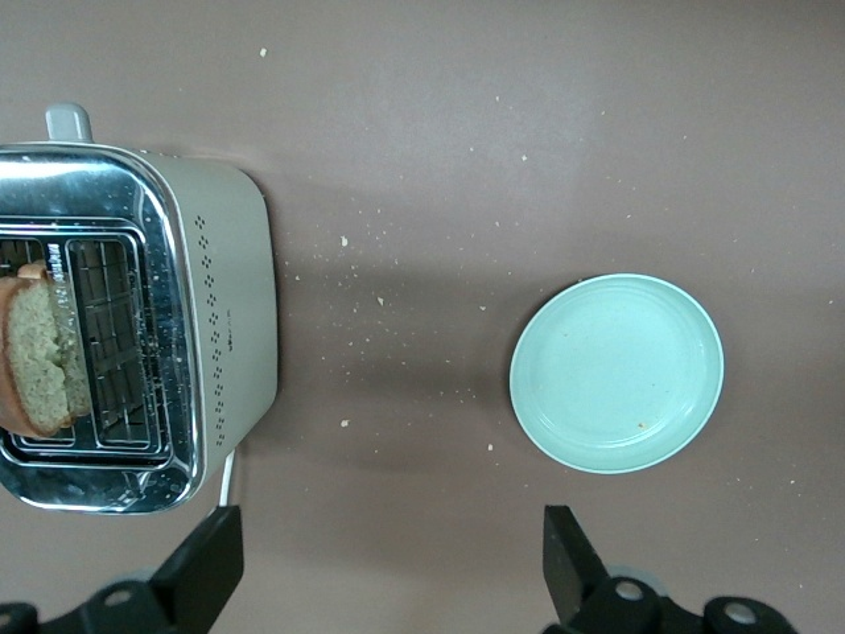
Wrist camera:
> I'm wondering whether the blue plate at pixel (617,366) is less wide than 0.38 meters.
Yes
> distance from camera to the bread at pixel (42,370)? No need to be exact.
The camera is 0.31 meters from the bread at pixel (42,370).
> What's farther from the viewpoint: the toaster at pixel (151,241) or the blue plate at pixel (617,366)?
the blue plate
